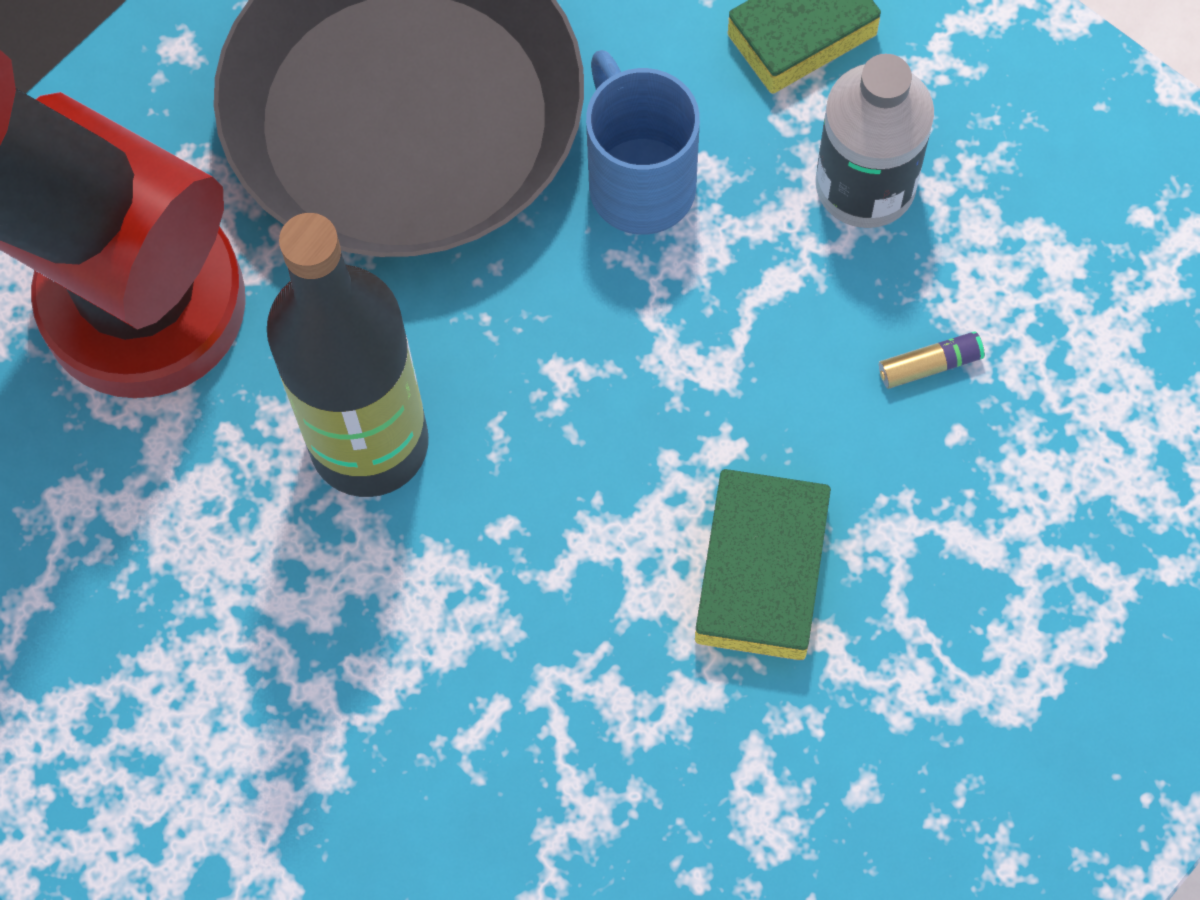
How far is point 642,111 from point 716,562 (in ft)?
0.995

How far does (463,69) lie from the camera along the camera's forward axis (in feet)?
5.340

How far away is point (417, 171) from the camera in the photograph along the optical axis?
160.2 centimetres

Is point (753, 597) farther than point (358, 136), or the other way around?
point (358, 136)

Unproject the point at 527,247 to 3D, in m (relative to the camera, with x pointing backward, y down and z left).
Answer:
(-1.587, -0.132, 0.047)

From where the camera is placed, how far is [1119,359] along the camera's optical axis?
1.554 m

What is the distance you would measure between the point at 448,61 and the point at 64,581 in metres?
0.428

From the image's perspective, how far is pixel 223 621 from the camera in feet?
4.933

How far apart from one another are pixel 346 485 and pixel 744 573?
0.253 meters

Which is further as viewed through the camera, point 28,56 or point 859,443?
point 28,56

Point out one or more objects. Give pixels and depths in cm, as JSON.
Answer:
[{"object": "sponge", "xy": [762, 564], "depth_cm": 148.0}]

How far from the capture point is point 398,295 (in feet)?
5.173

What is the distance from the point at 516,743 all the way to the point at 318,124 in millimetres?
438

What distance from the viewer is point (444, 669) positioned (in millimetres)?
1491

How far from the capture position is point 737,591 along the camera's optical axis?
1474mm

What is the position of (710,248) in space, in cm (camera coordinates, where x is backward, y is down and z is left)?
(-158.5, -13.1, -7.2)

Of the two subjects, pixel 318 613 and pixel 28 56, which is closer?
pixel 318 613

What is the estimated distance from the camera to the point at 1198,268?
5.167 feet
